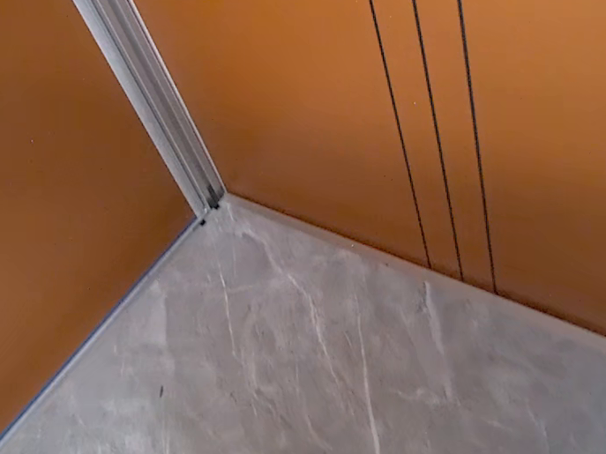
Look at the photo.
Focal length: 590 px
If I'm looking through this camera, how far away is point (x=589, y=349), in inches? 20.5in.
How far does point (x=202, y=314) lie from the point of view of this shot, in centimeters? 67.7cm.
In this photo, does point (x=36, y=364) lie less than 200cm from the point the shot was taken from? Yes.
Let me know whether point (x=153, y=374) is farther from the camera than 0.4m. Yes.
